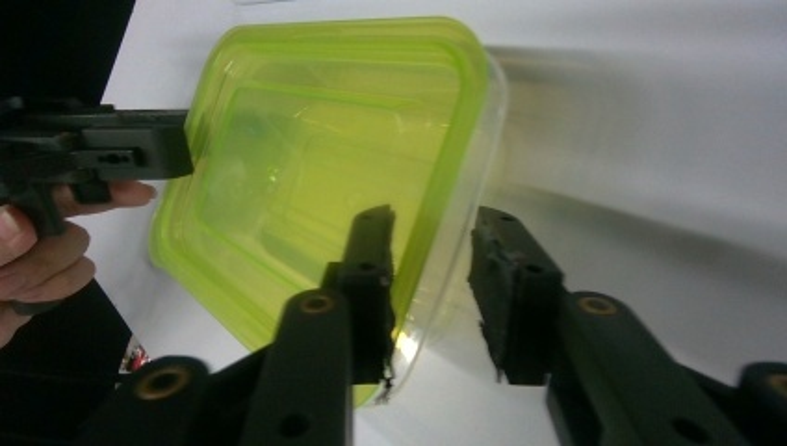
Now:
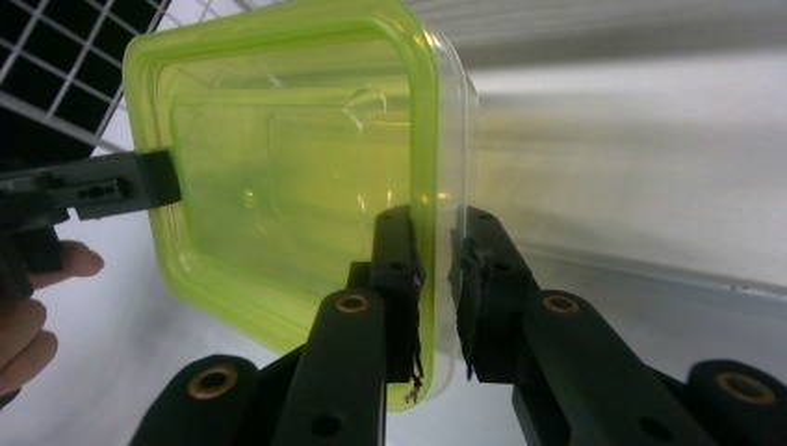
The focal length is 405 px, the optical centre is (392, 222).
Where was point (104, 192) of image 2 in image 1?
moved
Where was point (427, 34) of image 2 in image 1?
moved
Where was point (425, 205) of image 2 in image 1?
moved
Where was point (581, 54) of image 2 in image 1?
out of view
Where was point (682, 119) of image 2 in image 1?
out of view
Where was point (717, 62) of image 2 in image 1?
out of view
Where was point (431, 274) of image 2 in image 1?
moved
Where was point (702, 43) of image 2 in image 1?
out of view
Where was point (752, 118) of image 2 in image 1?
out of view
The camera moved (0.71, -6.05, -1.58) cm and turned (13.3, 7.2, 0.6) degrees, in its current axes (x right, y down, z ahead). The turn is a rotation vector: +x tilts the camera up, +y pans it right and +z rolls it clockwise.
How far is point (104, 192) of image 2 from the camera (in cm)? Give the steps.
In image 1: it moved, so can't triangulate
Estimated depth ≈ 16.8 cm
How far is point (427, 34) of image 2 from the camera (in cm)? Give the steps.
In image 1: it moved, so can't triangulate
Estimated depth ≈ 8.7 cm
